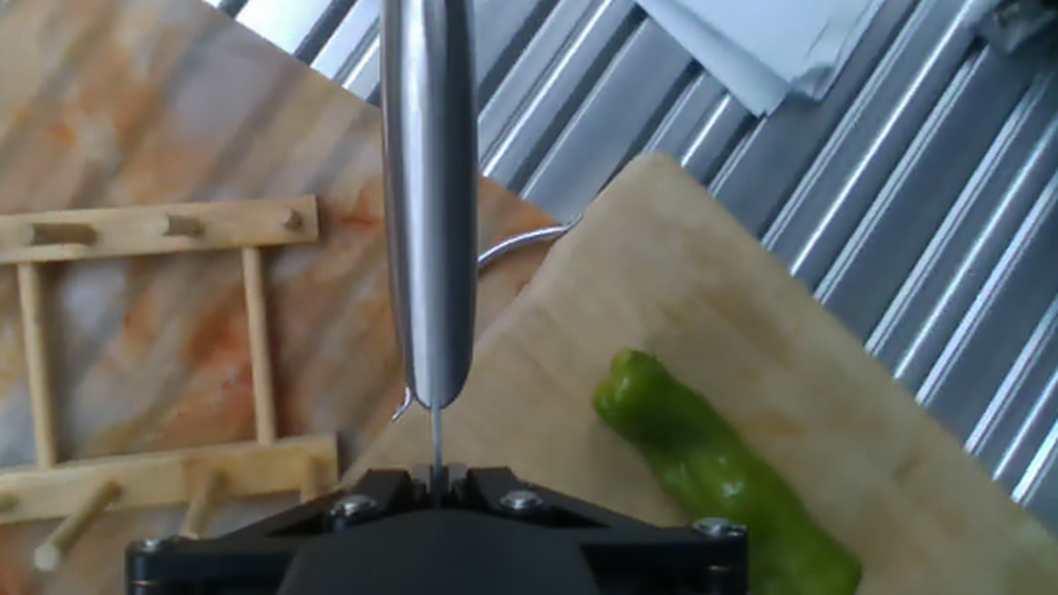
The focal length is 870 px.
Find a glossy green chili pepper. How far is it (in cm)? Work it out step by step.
Pixel: (717, 479)
Opposite edges: (691, 514), (754, 456)
Apparent span = sqrt((754 - 691)^2 + (514 - 456)^2) = 86 px
Actual span: about 3.9 cm
Distance = focal length * actual span / apparent span = 870 * 3.9 / 86 = 39.5 cm
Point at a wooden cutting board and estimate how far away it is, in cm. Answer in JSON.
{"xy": [657, 281], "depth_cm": 41.9}
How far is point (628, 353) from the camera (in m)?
0.391
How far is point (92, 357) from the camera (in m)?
0.397
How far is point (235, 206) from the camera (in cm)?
39.3
